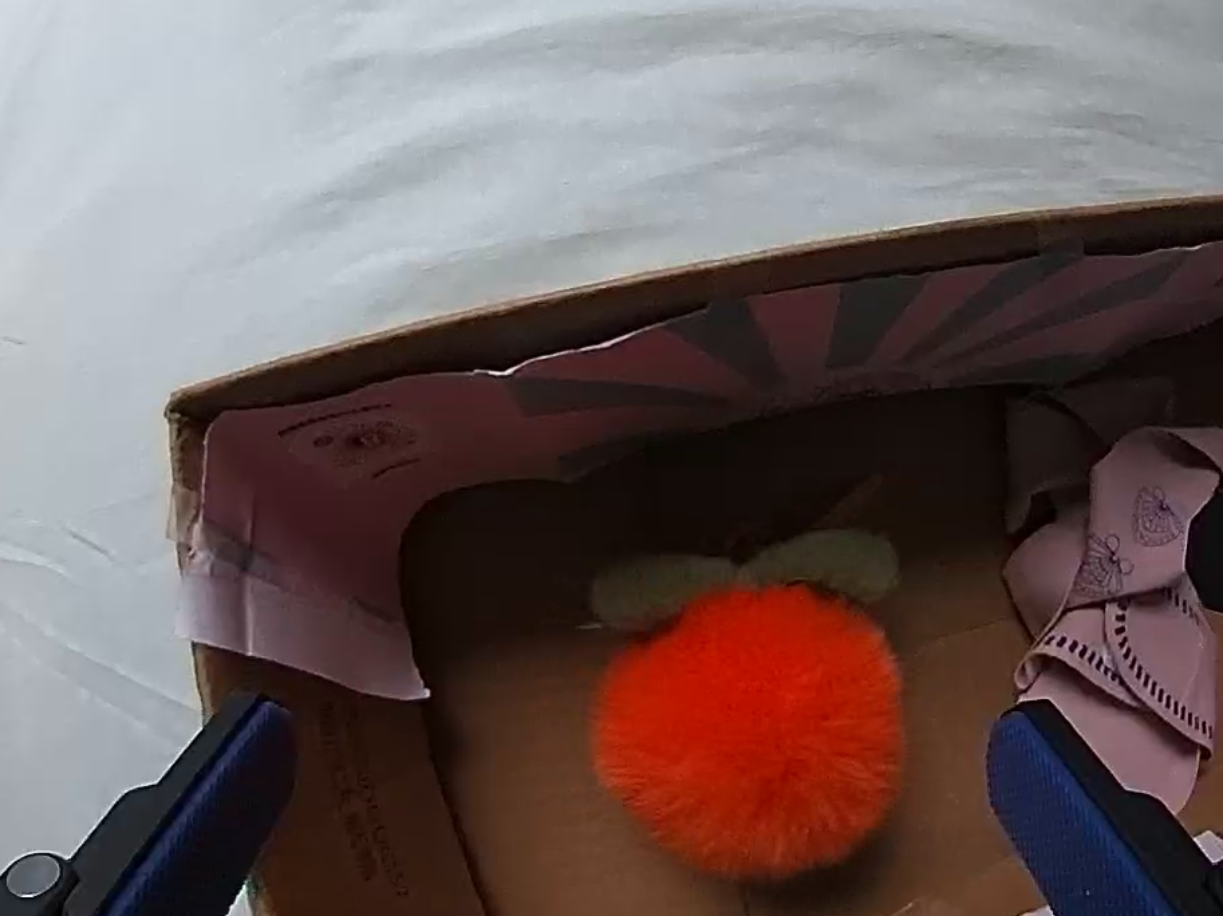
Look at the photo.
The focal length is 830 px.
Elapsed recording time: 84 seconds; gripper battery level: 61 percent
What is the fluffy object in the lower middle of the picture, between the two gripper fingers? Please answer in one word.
Pompom
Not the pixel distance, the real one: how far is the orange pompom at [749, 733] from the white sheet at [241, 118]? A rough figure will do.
10 in
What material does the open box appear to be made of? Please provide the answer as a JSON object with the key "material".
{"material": "cardboard"}
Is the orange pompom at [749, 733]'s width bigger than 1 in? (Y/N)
Y
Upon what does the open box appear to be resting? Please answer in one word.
Sheet
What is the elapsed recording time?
The elapsed recording time is 84 seconds.
